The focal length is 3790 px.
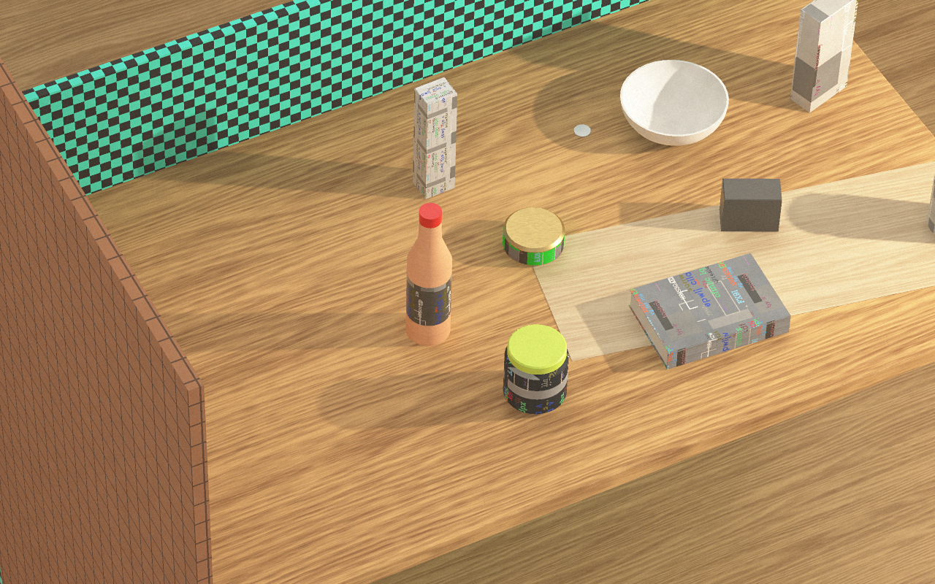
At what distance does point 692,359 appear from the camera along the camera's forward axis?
5074 millimetres

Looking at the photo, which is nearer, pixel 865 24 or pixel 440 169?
pixel 440 169

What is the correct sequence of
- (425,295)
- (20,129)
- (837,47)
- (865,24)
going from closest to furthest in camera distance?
(20,129)
(425,295)
(837,47)
(865,24)

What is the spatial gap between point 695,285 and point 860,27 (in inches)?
73.83

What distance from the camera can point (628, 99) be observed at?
537.4 centimetres

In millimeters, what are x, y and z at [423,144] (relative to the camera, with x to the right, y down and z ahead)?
(-61, -203, 5202)

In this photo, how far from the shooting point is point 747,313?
200.59 inches

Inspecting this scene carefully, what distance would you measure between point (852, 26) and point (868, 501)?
1.074m

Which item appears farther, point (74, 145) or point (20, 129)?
point (74, 145)

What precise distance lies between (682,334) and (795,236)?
0.274m

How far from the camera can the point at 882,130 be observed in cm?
538.4

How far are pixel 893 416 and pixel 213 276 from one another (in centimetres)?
153.9

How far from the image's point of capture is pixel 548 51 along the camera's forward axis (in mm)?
5478

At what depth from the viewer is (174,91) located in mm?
5204

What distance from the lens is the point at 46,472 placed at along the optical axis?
17.141 feet

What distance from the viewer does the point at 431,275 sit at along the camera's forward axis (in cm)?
498.6

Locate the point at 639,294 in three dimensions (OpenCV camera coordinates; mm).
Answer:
(232, 3, 5114)
